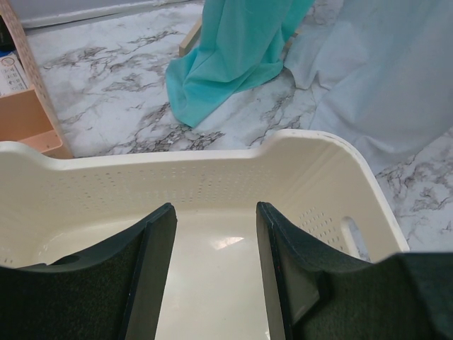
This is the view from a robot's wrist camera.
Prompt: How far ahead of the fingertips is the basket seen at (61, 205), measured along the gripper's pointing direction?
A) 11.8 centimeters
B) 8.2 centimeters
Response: B) 8.2 centimeters

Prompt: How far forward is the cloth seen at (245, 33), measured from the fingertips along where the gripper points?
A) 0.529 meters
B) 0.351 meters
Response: B) 0.351 meters

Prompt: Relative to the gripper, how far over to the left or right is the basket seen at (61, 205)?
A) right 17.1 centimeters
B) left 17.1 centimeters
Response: B) left 17.1 centimeters

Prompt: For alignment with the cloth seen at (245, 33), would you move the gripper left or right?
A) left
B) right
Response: B) right

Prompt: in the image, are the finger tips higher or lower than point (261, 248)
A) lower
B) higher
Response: B) higher

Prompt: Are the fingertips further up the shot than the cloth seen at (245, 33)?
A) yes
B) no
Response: B) no

